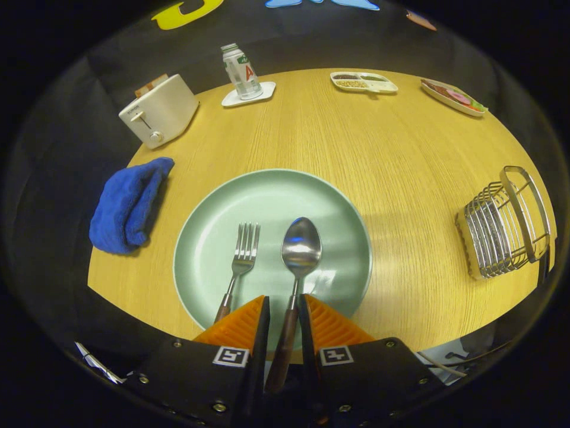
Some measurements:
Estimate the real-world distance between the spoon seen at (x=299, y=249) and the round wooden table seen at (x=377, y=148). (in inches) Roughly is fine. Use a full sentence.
A string stretched from the spoon seen at (x=299, y=249) to the round wooden table seen at (x=377, y=148) would measure 7 inches.

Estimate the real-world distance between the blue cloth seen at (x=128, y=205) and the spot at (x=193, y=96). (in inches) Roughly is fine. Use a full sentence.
A string stretched from the blue cloth seen at (x=128, y=205) to the spot at (x=193, y=96) would measure 17 inches.

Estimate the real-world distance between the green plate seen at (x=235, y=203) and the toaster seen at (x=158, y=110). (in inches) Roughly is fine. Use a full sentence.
A string stretched from the green plate seen at (x=235, y=203) to the toaster seen at (x=158, y=110) would measure 12 inches.

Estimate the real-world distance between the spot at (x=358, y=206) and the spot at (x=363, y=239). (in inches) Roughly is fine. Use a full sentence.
A string stretched from the spot at (x=358, y=206) to the spot at (x=363, y=239) would measure 2 inches.

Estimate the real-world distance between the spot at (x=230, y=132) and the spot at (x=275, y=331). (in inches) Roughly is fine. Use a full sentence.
A string stretched from the spot at (x=230, y=132) to the spot at (x=275, y=331) would measure 14 inches.

